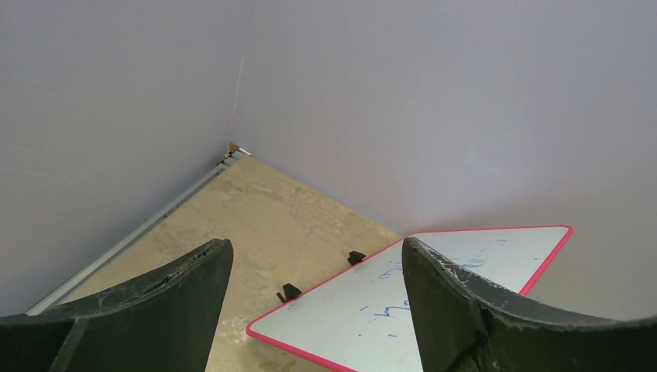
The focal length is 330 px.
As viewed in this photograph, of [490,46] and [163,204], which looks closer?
[490,46]

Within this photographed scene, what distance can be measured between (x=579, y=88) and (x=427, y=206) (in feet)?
1.02

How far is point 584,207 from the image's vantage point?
55.5 centimetres

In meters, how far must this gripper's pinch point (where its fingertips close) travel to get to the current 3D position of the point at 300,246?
0.48

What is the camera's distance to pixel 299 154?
71.9cm

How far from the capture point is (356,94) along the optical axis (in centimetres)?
59.8

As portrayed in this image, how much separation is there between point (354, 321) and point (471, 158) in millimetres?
362

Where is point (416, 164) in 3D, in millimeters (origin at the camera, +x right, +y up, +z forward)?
(156, 46, 628)

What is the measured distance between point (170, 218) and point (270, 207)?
0.18 m

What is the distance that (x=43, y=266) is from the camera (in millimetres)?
433

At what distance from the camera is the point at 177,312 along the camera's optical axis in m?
0.10

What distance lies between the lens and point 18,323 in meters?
0.05

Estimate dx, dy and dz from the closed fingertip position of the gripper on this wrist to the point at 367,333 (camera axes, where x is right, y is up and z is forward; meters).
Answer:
(0.043, -0.124, 0.194)

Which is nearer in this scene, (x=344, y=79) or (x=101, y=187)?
(x=101, y=187)

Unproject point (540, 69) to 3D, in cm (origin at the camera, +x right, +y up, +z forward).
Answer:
(29.8, 17.3, 47.5)

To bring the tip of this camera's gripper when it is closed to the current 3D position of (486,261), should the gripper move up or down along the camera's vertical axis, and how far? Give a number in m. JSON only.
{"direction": "down", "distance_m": 0.072}

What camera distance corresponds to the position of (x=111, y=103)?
416 millimetres

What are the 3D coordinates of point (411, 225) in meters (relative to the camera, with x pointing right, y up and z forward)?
(0.166, -0.076, 0.707)

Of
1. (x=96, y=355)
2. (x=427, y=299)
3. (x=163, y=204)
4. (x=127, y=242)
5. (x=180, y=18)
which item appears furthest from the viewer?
(x=163, y=204)

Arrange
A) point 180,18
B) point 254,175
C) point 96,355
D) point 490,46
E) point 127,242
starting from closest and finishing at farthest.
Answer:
point 96,355 → point 180,18 → point 490,46 → point 127,242 → point 254,175

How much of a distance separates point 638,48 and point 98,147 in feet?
2.33

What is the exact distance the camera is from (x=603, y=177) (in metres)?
0.52

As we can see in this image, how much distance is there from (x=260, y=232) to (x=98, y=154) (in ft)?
0.92

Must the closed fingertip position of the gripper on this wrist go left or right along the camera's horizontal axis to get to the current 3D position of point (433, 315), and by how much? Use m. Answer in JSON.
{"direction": "right", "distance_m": 0.039}

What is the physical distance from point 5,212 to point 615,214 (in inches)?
33.10

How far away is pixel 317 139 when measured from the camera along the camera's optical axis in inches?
26.79
